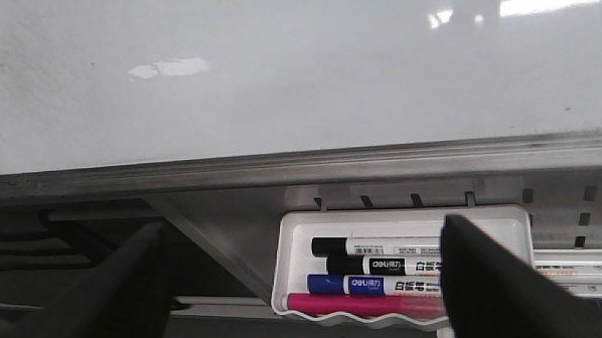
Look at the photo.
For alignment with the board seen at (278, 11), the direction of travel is left.
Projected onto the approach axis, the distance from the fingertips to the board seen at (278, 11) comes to 0.169 metres.
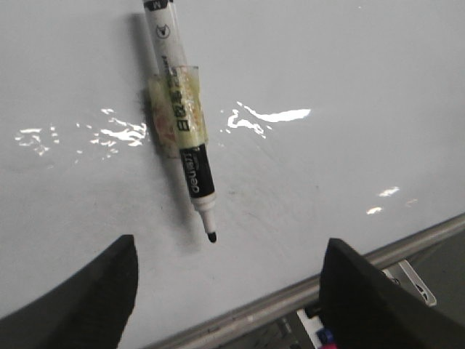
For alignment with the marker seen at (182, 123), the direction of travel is left.
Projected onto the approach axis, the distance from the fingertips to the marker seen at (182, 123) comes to 0.081 metres.
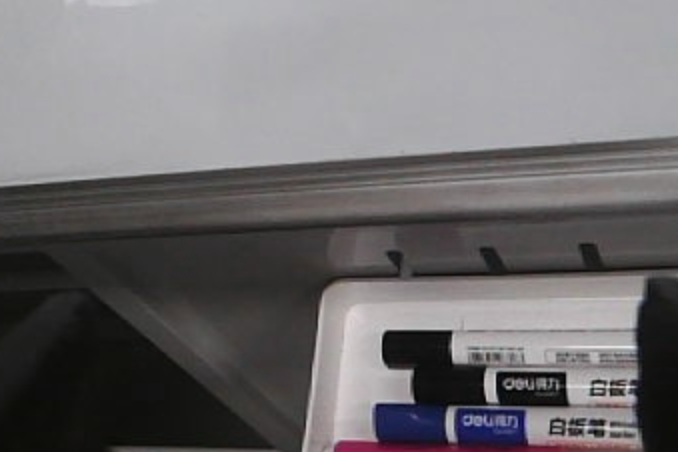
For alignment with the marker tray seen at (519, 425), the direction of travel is right.
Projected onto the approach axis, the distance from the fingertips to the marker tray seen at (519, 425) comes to 0.210 metres.
